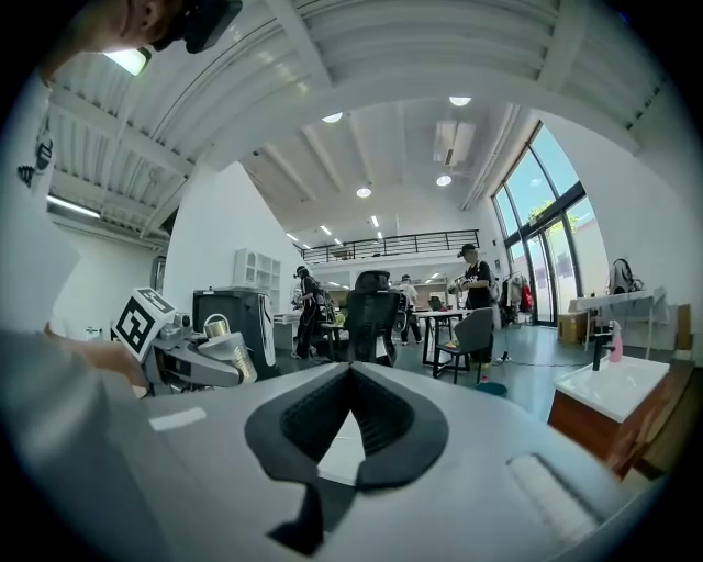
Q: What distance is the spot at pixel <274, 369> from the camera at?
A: 148 cm
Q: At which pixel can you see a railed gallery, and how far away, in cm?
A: <375, 246>, 607 cm
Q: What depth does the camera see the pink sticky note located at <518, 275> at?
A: can't see any pink sticky note
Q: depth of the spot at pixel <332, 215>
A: 609 cm
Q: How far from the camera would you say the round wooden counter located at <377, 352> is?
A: no round wooden counter in this image
